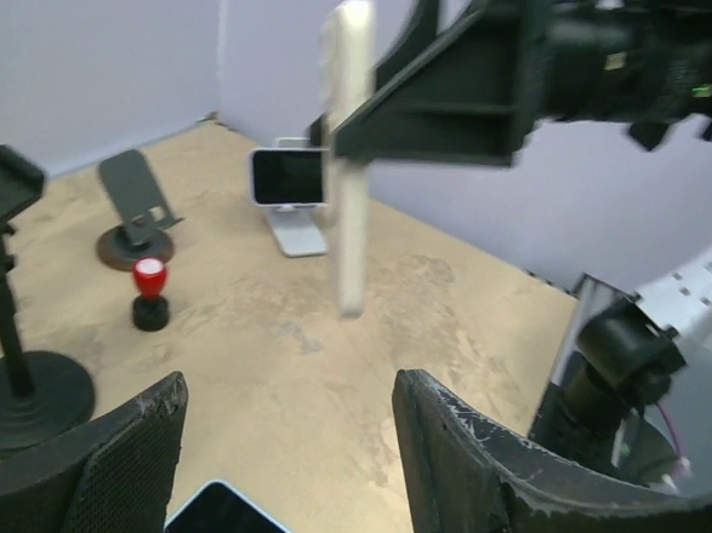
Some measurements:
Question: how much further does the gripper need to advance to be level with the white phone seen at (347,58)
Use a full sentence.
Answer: The along-axis distance from the fingertips to the white phone seen at (347,58) works out to 0.143 m.

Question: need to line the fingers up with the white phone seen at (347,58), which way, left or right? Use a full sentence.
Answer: For alignment with the white phone seen at (347,58), the direction of travel is right.

